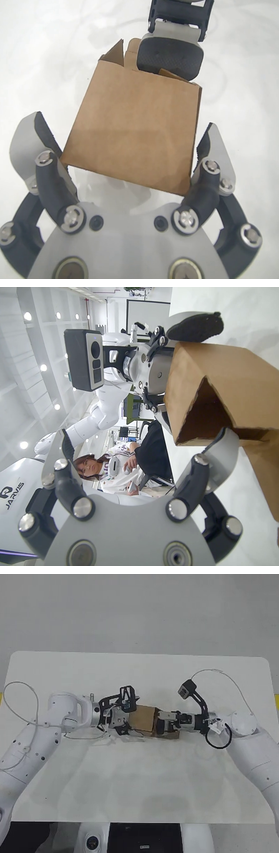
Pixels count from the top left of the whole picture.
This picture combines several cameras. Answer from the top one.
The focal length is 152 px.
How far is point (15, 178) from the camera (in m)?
0.157
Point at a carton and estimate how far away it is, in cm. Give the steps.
Position in the image: (139, 105)
Edges: (84, 97), (195, 127)
Size in the image = √((195 - 84)² + (127 - 97)²) = 115 px
Actual size ≈ 8.0 cm
Distance = focal length · actual size / size in the image = 152 · 8.0 / 115 = 10.6 cm
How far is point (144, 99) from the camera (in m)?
0.103
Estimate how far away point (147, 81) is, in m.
0.108
